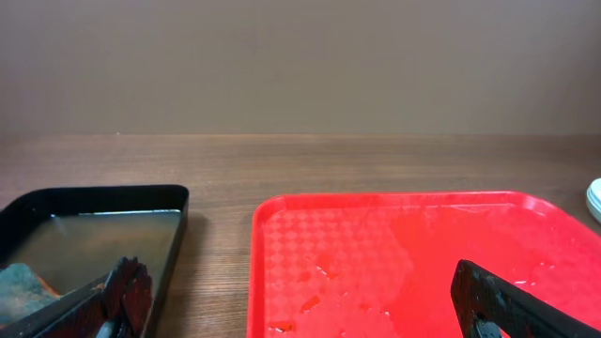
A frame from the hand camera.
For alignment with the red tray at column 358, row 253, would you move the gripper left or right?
Right for the red tray at column 358, row 253.
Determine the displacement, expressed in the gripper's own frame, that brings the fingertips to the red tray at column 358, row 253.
Shift 6.3 cm right, 16.0 cm down and 19.4 cm forward.
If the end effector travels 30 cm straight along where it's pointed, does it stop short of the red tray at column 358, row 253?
no
